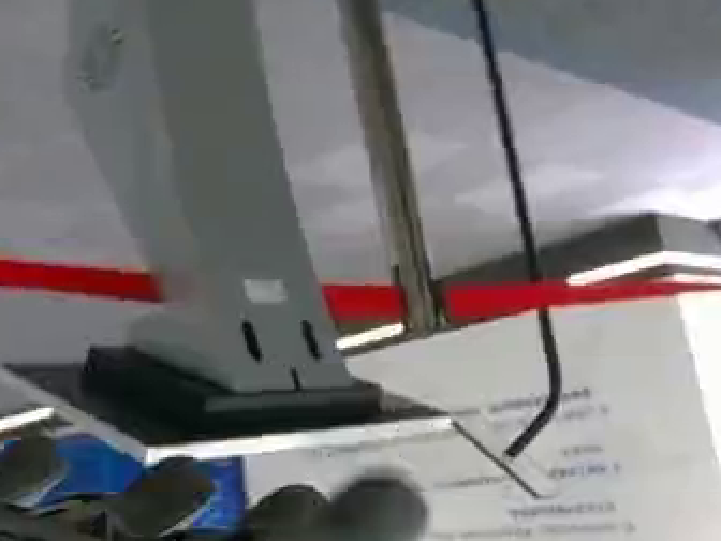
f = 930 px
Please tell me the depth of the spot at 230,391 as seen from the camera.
Approx. 1.019 metres.
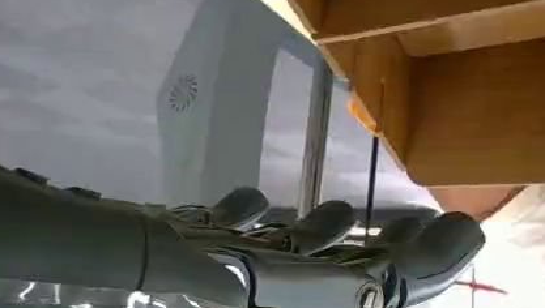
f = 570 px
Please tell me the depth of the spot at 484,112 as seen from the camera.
Approx. 0.245 metres.
